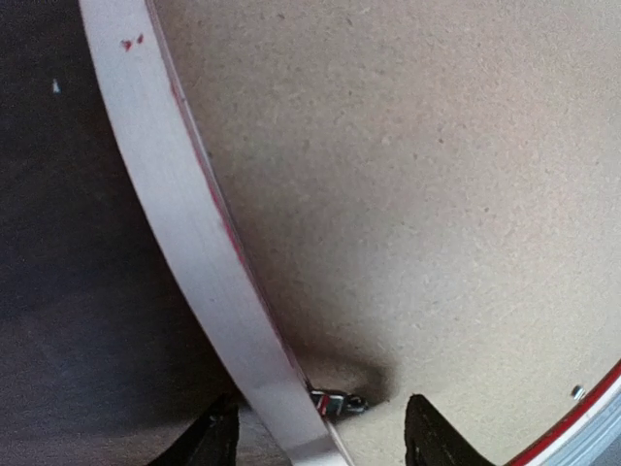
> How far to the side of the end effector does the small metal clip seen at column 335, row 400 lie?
My estimate is 0.2 inches to the right.
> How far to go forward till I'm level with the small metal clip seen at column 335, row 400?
Close to 0.3 inches.
